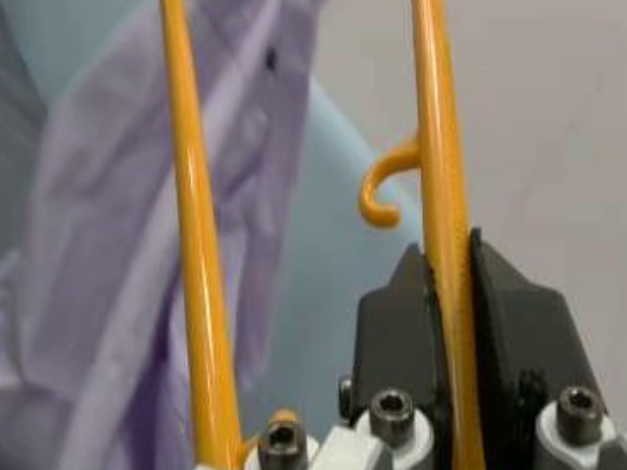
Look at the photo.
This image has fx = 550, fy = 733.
The distance from the camera to the spot at pixel <401, 70> is eighty-six centimetres.
Straight-line distance, the spot at pixel <510, 70> to the spot at pixel <511, 149>: nine centimetres.
The spot at pixel <534, 249> has a depth from the camera of seventy-two centimetres.
